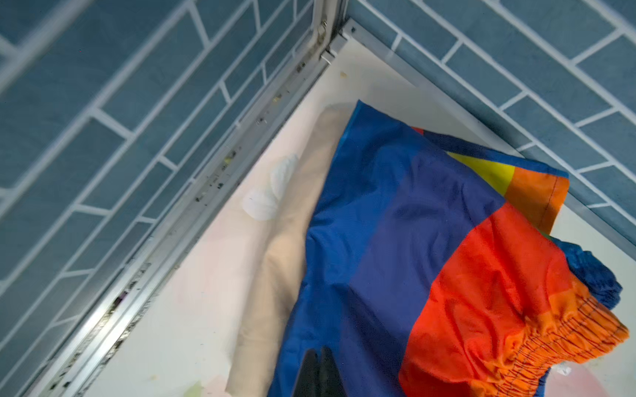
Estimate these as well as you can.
Operator: Give me the depth of point (611, 309). Report lengths in centimetres. Tell me briefly.
Robot: The depth at point (611, 309) is 17.5 cm.
Operator: Give me the depth of point (202, 292). Report lengths in centimetres. Tell me briefly.
Robot: The depth at point (202, 292) is 26.5 cm.
Operator: Give me the depth of point (316, 38). Report lengths in centimetres. Tell me briefly.
Robot: The depth at point (316, 38) is 34.2 cm.
Operator: Give me the depth of point (261, 369). Report lengths in centimetres. Tell me briefly.
Robot: The depth at point (261, 369) is 23.4 cm.
Operator: Give me the depth of point (479, 246). Report lengths in centimetres. Tell me briefly.
Robot: The depth at point (479, 246) is 20.9 cm.
